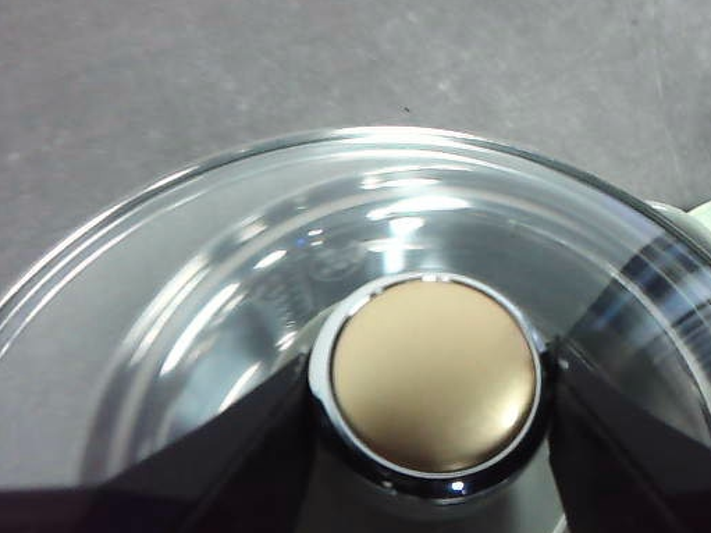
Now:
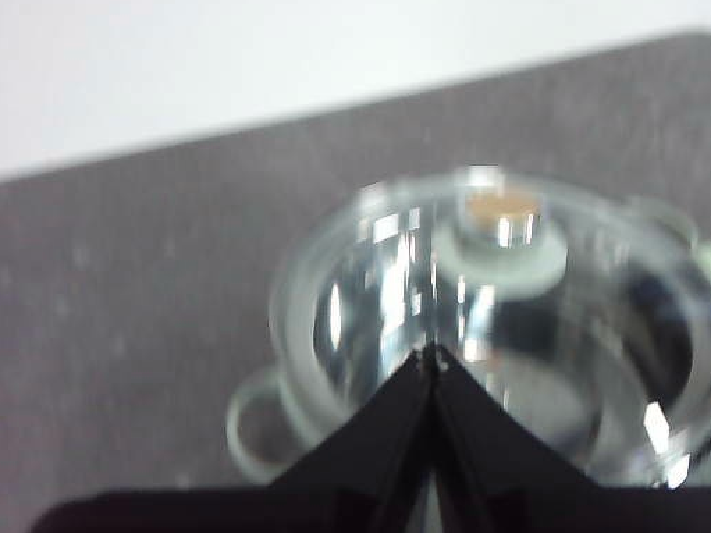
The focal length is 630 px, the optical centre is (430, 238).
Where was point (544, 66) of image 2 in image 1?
out of view
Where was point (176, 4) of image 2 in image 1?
out of view
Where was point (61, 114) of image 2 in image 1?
out of view
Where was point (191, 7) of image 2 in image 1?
out of view
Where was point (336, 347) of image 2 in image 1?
hidden
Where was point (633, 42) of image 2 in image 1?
out of view
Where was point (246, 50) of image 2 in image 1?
out of view
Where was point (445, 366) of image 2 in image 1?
on the gripper
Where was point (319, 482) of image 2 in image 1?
on the gripper
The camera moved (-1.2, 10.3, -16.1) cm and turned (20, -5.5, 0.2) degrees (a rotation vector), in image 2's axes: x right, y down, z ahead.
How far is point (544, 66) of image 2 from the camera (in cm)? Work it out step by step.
Same point in image 1: out of view, so can't triangulate
Depth by eye ≈ 92.1 cm
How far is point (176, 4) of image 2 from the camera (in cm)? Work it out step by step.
Same point in image 1: out of view, so can't triangulate
Depth by eye ≈ 68.9 cm
